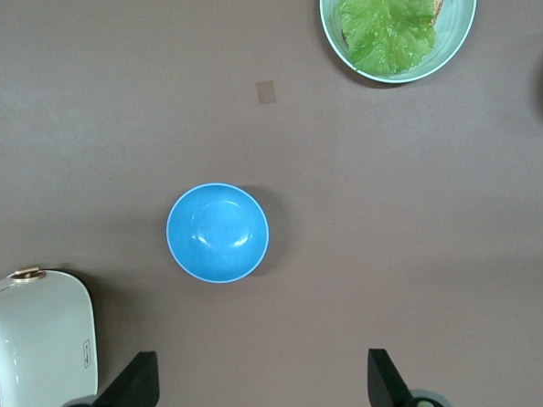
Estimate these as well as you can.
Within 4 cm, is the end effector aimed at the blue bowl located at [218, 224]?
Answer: No
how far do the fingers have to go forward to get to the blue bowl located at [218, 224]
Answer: Roughly 35.0 cm
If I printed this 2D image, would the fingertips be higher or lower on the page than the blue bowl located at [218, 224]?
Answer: Lower
